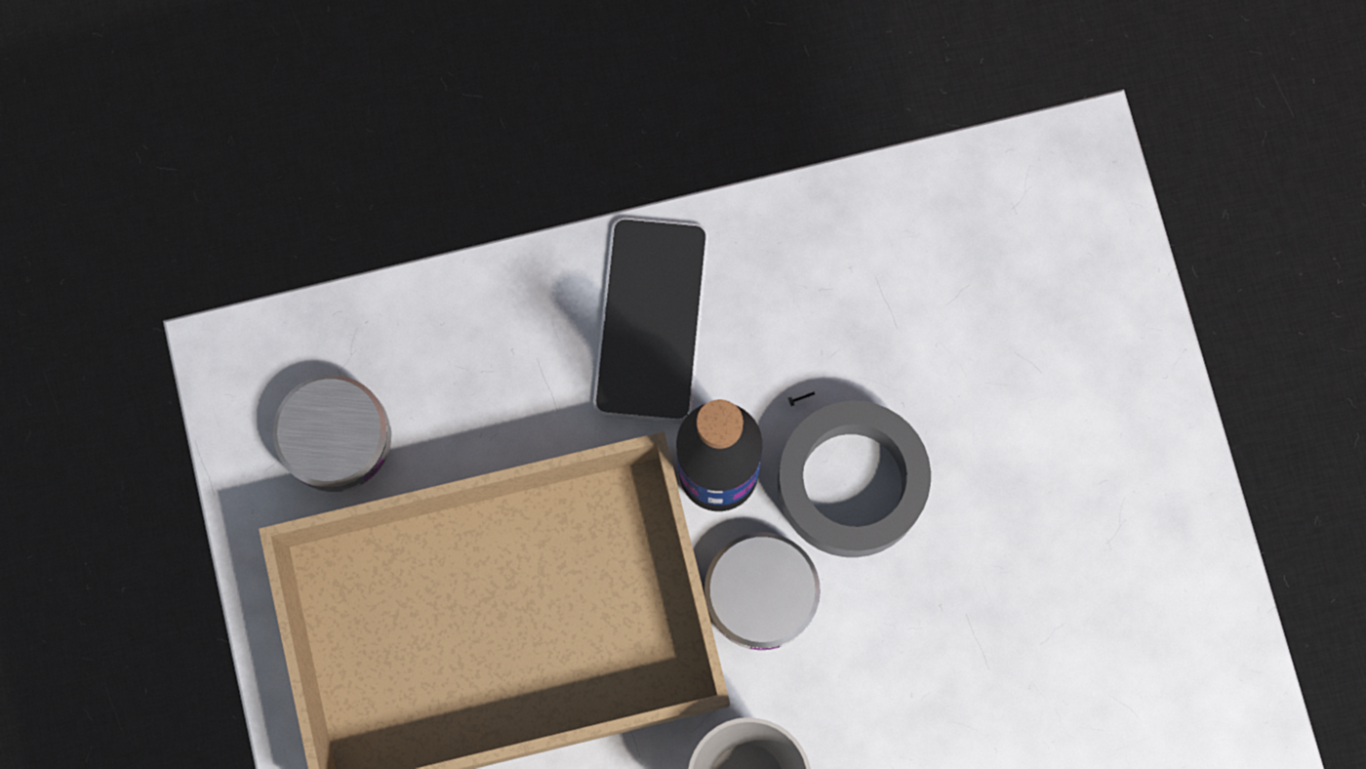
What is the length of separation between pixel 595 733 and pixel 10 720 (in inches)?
43.41

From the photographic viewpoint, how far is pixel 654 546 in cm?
166.5

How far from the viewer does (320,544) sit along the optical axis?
1.669 m

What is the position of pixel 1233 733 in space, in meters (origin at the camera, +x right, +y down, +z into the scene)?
(0.406, 0.257, 1.638)

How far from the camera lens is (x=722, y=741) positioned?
1582mm

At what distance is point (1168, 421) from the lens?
168.1cm

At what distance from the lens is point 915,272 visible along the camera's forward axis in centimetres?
170.4

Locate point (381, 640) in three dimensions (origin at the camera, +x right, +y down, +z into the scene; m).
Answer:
(-0.225, 0.191, 1.655)

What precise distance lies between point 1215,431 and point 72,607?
1.343 m

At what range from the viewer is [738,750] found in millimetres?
1636

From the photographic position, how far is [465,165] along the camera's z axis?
254.1cm

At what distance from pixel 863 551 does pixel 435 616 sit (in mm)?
322

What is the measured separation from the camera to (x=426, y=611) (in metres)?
1.659

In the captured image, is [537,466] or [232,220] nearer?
[537,466]

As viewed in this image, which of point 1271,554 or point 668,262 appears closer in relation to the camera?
point 668,262

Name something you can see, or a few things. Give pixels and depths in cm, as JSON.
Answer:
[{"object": "can", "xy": [332, 433], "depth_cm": 165.1}]

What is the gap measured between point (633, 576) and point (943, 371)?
0.924 ft
